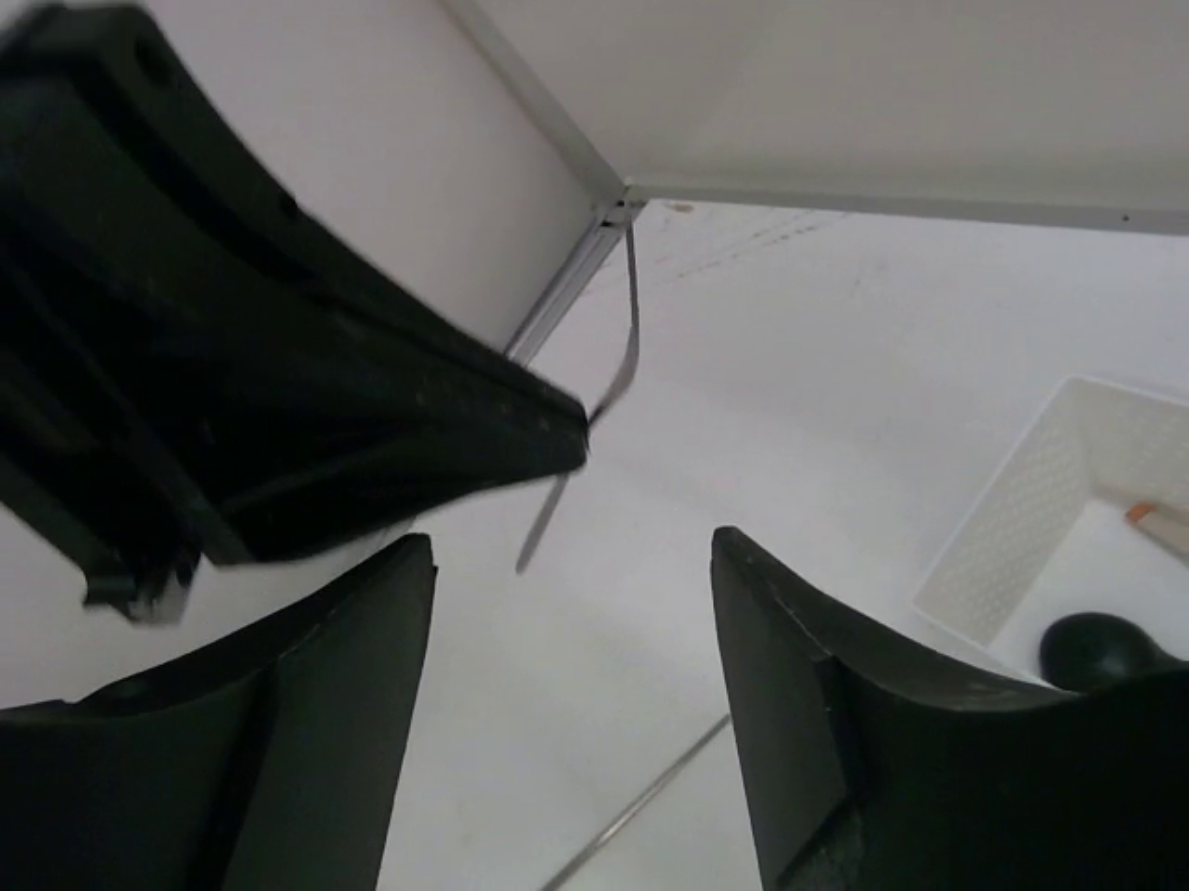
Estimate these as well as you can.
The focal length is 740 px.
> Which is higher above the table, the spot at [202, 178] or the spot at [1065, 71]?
The one that's higher is the spot at [202, 178].
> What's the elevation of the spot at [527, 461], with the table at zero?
Relative to the table, the height of the spot at [527, 461] is 28.5 centimeters.
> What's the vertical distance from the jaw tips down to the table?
The tool tip's height over the table is 28.5 centimeters.
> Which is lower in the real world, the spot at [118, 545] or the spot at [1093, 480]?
The one that's lower is the spot at [1093, 480].
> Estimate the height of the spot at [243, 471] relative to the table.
The spot at [243, 471] is 33.0 centimeters above the table.
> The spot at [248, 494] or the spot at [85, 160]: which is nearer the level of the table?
Of the spot at [248, 494] and the spot at [85, 160], the spot at [248, 494] is lower.
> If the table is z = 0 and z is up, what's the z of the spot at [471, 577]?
Relative to the table, the height of the spot at [471, 577] is 0.0 centimeters.
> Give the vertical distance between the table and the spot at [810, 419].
The spot at [810, 419] is 0.0 centimeters above the table.
